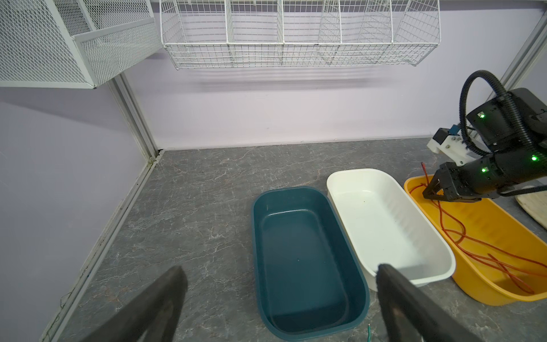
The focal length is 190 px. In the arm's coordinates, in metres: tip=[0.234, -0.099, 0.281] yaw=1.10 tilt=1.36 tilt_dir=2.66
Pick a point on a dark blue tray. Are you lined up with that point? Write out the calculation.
Dark blue tray: pixel (312, 289)
Going straight down, the gripper lands: below the image
Offset right in the image ≈ 0.071 m
Offset up in the image ≈ 0.097 m
Image right, in the arm's axes = (cos(yaw), sin(yaw)) = (cos(1.10), sin(1.10)) = (0.454, 0.891)
Image up, in the arm's axes = (-sin(yaw), cos(yaw)) = (-0.891, 0.454)
Move = offset right · image right + offset up · image up = 0.071 · (0.454, 0.891) + 0.097 · (-0.891, 0.454) = (-0.054, 0.107) m
Goal = tip + move = (0.234, -0.099) + (-0.054, 0.107) = (0.180, 0.008) m
Distance to move = √((-0.054)² + 0.107²) = 0.120 m
Lined up (within 0.02 m)? 0.120 ≥ 0.02, so no
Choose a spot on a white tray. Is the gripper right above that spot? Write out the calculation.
White tray: pixel (392, 234)
Going straight down, the gripper lands: below the image
Offset right in the image ≈ 0.259 m
Offset up in the image ≈ 0.196 m
Image right, in the arm's axes = (cos(yaw), sin(yaw)) = (cos(1.10), sin(1.10)) = (0.454, 0.891)
Image up, in the arm's axes = (-sin(yaw), cos(yaw)) = (-0.891, 0.454)
Move = offset right · image right + offset up · image up = 0.259 · (0.454, 0.891) + 0.196 · (-0.891, 0.454) = (-0.057, 0.320) m
Goal = tip + move = (0.234, -0.099) + (-0.057, 0.320) = (0.177, 0.221) m
Distance to move = √((-0.057)² + 0.320²) = 0.325 m
Lined up (within 0.02 m)? 0.325 ≥ 0.02, so no
